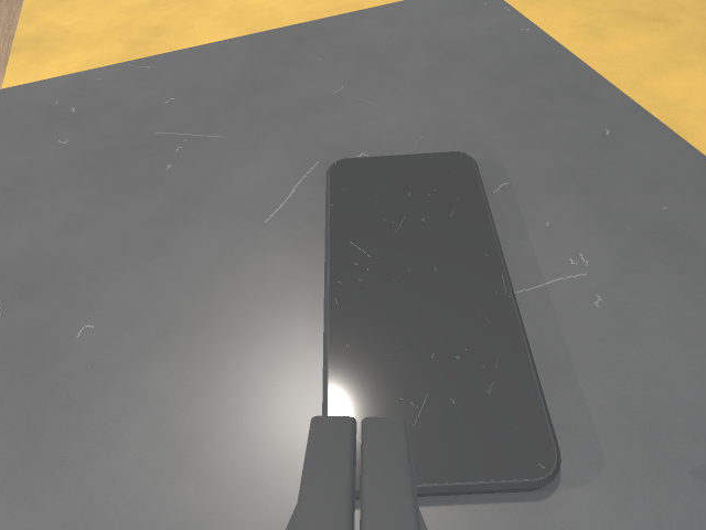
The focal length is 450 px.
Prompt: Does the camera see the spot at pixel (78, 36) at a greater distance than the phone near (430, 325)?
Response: Yes.

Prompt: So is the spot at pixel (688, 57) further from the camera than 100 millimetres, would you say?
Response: Yes.

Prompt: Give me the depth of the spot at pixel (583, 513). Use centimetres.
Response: Approx. 12.4 centimetres.

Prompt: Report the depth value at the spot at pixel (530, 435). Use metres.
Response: Approx. 0.130 metres.

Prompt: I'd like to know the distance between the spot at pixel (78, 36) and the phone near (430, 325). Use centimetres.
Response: Approx. 32.7 centimetres.

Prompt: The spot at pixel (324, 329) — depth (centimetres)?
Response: Approx. 15.6 centimetres.

